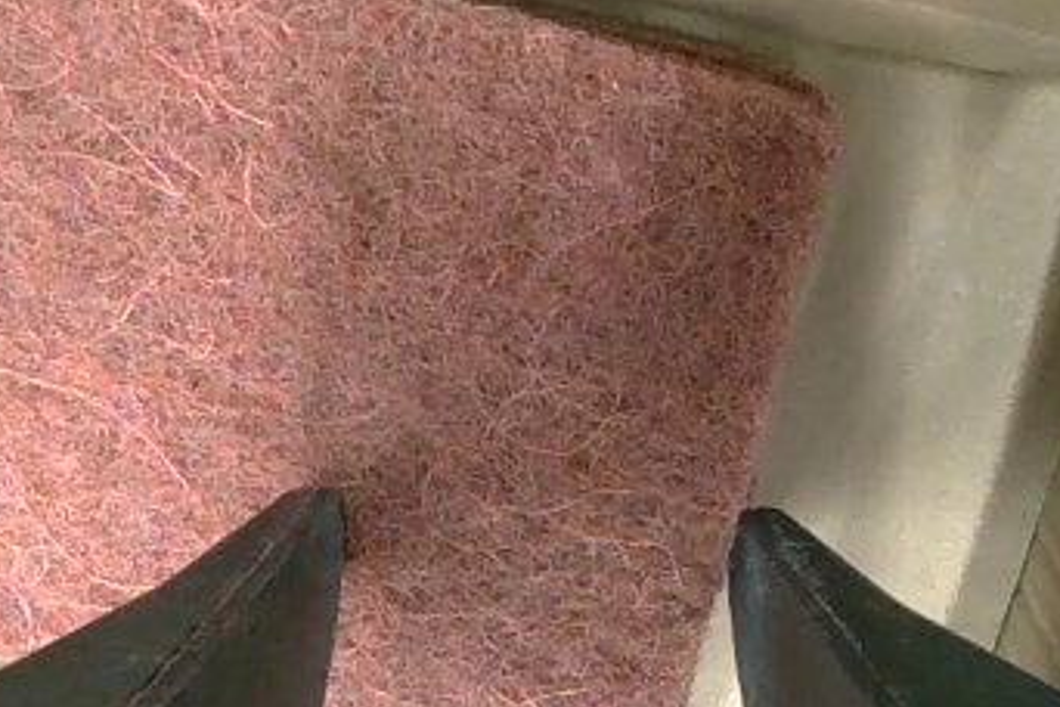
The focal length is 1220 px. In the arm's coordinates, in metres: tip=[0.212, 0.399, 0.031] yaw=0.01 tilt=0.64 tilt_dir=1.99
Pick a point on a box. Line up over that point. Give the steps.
Box: at (922, 361)
Where the gripper would land: (530, 535)
Offset right in the image: about 0.044 m
Offset up in the image: about 0.022 m
Image right, in the arm's axes = (cos(yaw), sin(yaw)) = (cos(0.01), sin(0.01)) = (1.000, 0.010)
Image up, in the arm's axes = (-sin(yaw), cos(yaw)) = (-0.010, 1.000)
Move = offset right * image right + offset up * image up = 0.044 * (1.000, 0.010) + 0.022 * (-0.010, 1.000) = (0.044, 0.022) m
Target = tip + move = (0.212, 0.399) + (0.044, 0.022) = (0.256, 0.421) m
Length of the move = sqrt(0.044^2 + 0.022^2) = 0.049 m
Already lined up (within 0.02 m)? 0.049 >= 0.02, so no
